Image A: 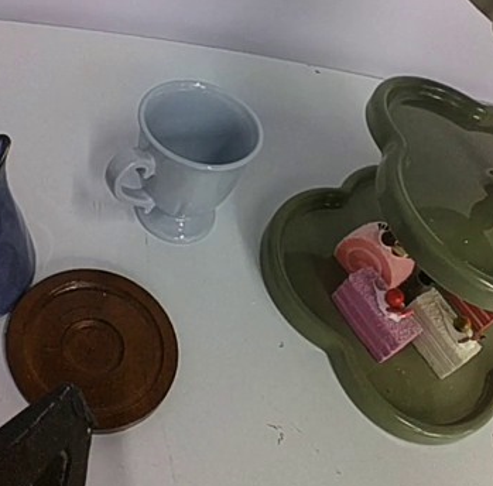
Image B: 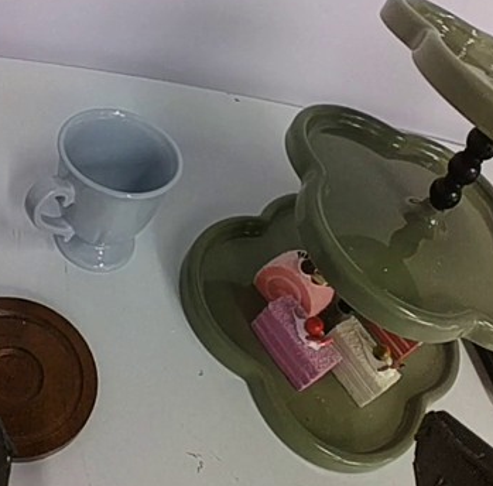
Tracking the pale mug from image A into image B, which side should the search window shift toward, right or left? Left
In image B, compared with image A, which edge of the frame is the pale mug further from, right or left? Right
